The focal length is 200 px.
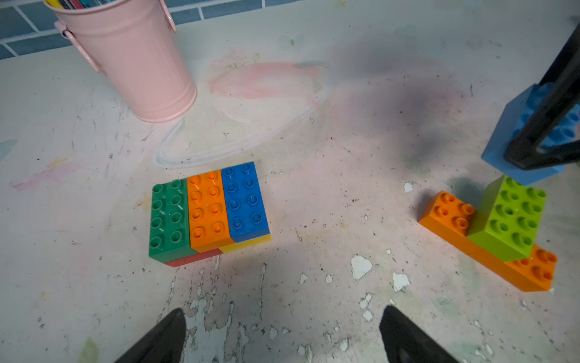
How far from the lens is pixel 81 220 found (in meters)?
0.219

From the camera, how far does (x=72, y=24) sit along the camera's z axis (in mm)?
181

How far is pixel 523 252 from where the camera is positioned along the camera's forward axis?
0.151 m

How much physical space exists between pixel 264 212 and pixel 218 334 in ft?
0.334

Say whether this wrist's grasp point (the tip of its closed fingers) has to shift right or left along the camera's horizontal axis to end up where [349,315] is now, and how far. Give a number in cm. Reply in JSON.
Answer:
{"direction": "right", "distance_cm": 5.6}

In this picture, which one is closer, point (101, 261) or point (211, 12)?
point (101, 261)

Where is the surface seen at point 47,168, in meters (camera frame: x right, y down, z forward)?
(-0.292, -0.031, 0.251)

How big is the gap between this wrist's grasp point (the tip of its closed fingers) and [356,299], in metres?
0.109

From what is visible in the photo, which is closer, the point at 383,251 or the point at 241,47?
the point at 383,251

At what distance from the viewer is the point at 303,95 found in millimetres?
287

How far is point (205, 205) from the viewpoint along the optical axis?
178 millimetres

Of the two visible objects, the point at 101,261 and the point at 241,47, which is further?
the point at 241,47

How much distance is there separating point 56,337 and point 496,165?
36.2cm

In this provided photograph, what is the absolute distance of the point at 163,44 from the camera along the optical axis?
22.1cm

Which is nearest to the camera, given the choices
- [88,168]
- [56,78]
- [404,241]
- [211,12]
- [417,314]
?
[417,314]

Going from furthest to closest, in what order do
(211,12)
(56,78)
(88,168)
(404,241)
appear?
(211,12) > (56,78) > (88,168) > (404,241)

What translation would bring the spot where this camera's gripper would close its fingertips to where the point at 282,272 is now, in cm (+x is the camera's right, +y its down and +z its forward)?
(-0.1, 1.8, 9.3)

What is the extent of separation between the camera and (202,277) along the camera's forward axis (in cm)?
18.9

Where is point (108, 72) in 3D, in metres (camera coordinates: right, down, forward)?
(-0.189, -0.124, 0.220)

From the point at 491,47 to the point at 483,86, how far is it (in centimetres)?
9.8

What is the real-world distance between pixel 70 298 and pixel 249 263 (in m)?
0.167

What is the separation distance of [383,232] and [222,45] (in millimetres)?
369

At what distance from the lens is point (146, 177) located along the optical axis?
0.238 meters

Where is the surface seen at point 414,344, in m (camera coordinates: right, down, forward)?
(0.045, 0.048, 0.070)

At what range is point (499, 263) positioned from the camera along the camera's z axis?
0.171m

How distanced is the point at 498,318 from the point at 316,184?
0.617ft

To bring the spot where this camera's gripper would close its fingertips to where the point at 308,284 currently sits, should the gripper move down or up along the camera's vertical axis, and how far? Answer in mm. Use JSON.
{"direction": "down", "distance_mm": 26}
